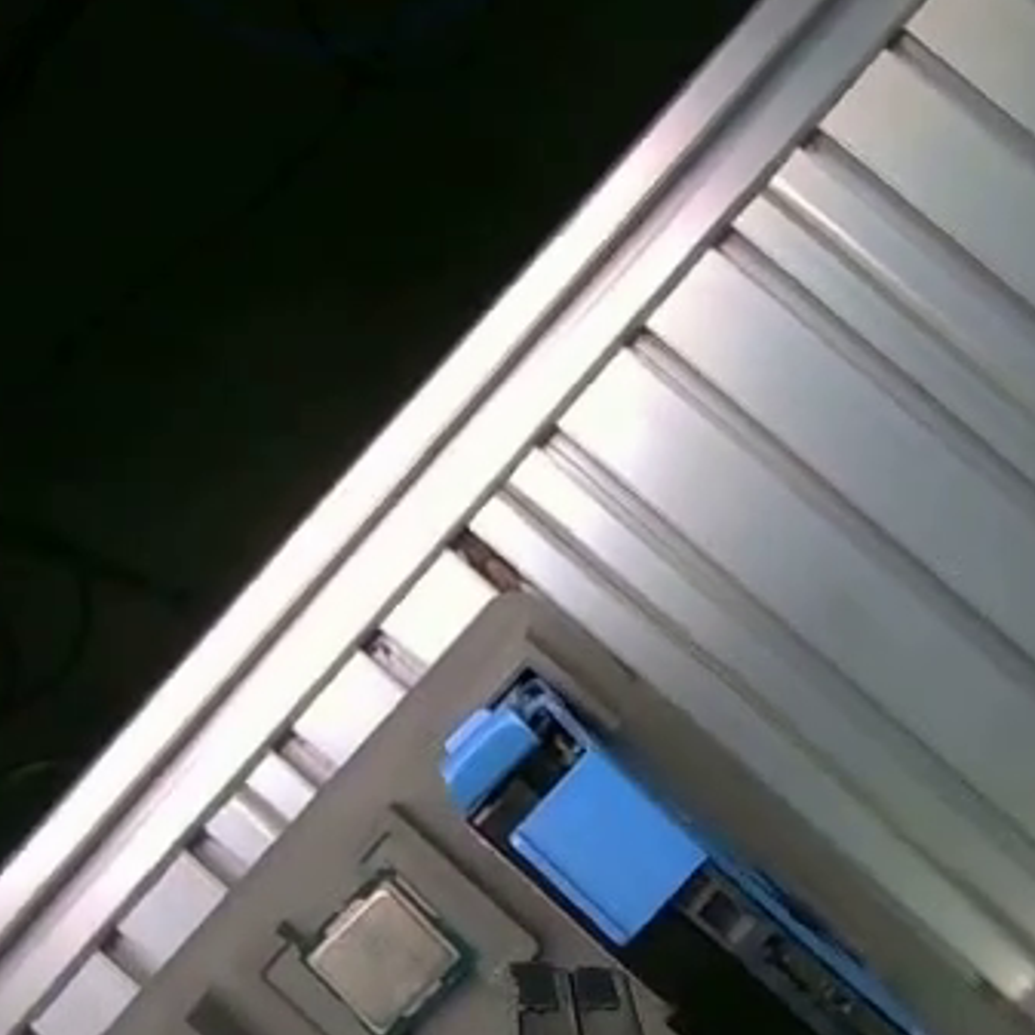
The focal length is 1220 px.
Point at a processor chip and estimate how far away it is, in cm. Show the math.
Position in the image: (382, 953)
Edges: (340, 912), (432, 1003)
Apparent span = sqrt((432 - 340)^2 + (1003 - 912)^2) = 129 px
Real span: about 3.6 cm
Depth = focal length * real span / apparent span = 1220 * 3.6 / 129 = 34.0 cm
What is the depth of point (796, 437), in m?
0.359
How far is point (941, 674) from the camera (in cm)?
35.4
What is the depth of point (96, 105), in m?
1.207
